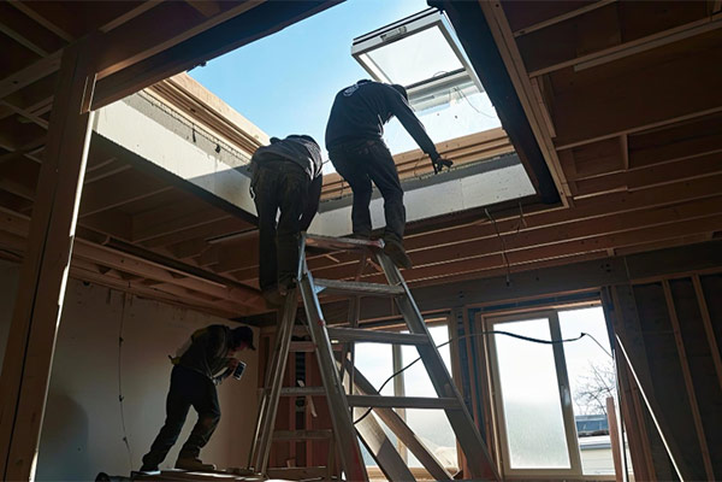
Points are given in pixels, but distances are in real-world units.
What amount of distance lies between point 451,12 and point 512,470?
4104 millimetres

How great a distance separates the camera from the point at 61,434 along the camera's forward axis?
14.3 ft

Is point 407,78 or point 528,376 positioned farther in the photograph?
point 528,376

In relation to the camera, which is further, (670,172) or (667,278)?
(667,278)

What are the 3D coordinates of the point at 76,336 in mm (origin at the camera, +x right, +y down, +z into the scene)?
(-2488, 836, 4656)

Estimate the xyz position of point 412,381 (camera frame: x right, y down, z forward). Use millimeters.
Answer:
(534, 1464, 5562)

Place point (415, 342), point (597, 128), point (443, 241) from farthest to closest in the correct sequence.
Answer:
1. point (443, 241)
2. point (597, 128)
3. point (415, 342)

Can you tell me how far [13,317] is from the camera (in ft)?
5.91

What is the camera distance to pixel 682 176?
346 centimetres

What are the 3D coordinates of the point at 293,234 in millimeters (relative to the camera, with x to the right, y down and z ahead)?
(-353, -34, 2768)

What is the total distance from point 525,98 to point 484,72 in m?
0.28

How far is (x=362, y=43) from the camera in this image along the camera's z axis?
146 inches

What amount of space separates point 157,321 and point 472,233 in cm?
333

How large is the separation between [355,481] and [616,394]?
156 inches

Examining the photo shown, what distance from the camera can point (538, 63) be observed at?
7.97ft

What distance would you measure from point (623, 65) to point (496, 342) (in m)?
3.05

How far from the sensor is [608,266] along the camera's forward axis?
4879mm

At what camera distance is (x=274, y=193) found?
3141mm

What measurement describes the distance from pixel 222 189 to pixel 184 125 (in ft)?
1.53

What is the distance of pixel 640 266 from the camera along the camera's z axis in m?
4.78

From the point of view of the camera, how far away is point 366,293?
247 cm

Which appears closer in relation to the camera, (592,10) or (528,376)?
(592,10)

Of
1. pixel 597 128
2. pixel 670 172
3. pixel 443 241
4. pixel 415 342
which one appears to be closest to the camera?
pixel 415 342
